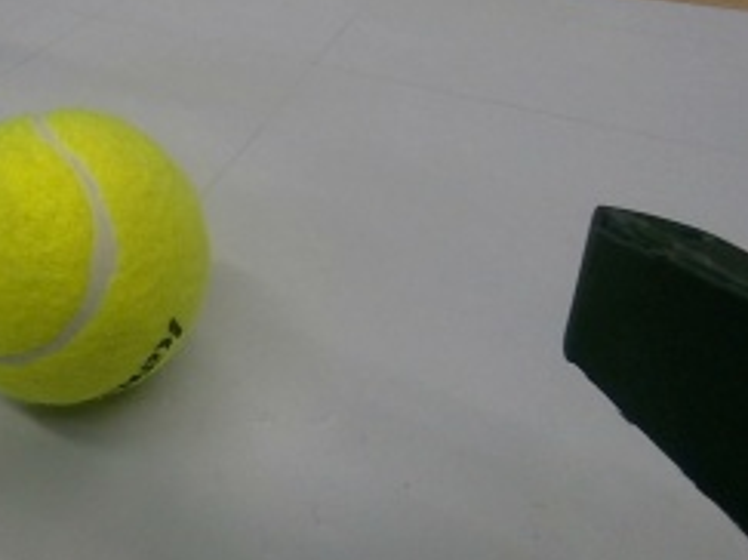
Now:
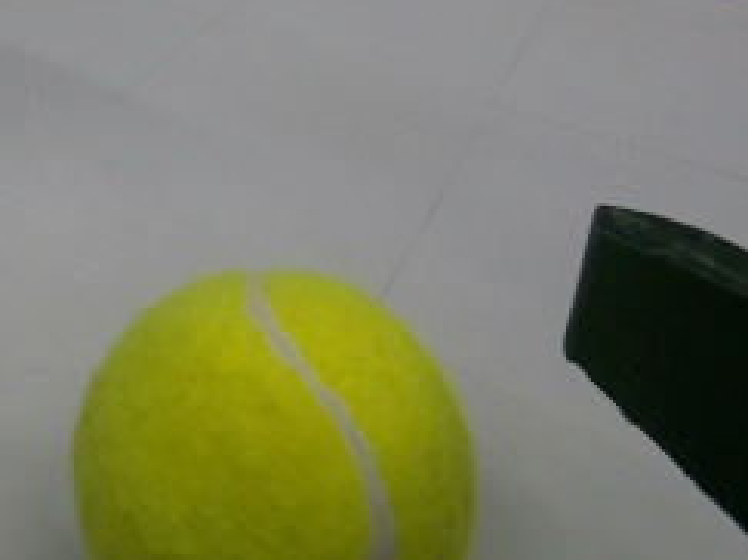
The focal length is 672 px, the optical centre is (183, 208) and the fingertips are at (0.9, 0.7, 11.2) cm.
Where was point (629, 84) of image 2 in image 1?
[429, 46]
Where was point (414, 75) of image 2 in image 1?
[254, 47]
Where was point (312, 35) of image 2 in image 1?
[173, 23]
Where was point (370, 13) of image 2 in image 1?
[225, 6]
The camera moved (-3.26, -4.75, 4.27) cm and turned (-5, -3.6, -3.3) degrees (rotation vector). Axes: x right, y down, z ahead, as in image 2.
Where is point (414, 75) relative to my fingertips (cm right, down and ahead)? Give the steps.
Match in image 1: (254, 47)
Lens distortion: small
With the camera's turn undone = (254, 47) rotated by (5, 3.6, 3.3) degrees = (311, -12)
Parallax in x = 311 − 414 = -103 px
Pixels from centre = 311 − 183 = 128 px
Depth = (focal length × move right − pixels from centre × move ahead) ÷ parallax = (672 × (-3.26) − 128 × 4.27) ÷ (-103) = (-2190.72 − 546.56) ÷ (-103) = -2737.28 ÷ (-103) = 26.6 cm
Right of the camera = (x − centre x) × depth ÷ focal length = (414 − 183) × 26.6 ÷ 672 = 9.1 cm
Down from the camera = (y − centre y) × depth ÷ focal length = (75 − 208) × 26.6 ÷ 672 = -5.3 cm
From the fingertips = (right, down, depth) − fingertips = (9.1, -5.3, 26.6) − (0.9, 0.7, 11.2) = (8.2, -6.0, 15.4) cm
If I closed now, would that point be between the fingertips? no
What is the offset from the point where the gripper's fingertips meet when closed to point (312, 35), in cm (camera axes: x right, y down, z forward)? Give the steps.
Match in image 1: (173, 23)
Lens distortion: small
With the camera's turn undone = (173, 23) rotated by (5, 3.6, 3.3) degrees = (228, -41)
Parallax in x = 228 − 312 = -84 px
Pixels from centre = 228 − 183 = 45 px
Depth = (focal length × move right − pixels from centre × move ahead) ÷ parallax = (672 × (-3.26) − 45 × 4.27) ÷ (-84) = (-2190.72 − 192.15) ÷ (-84) = -2382.87 ÷ (-84) = 28.4 cm
Right of the camera = (x − centre x) × depth ÷ focal length = (312 − 183) × 28.4 ÷ 672 = 5.5 cm
Down from the camera = (y − centre y) × depth ÷ focal length = (35 − 208) × 28.4 ÷ 672 = -7.3 cm
From the fingertips = (right, down, depth) − fingertips = (5.5, -7.3, 28.4) − (0.9, 0.7, 11.2) = (4.6, -8.0, 17.2) cm
If I closed now, would that point be between the fingertips? no
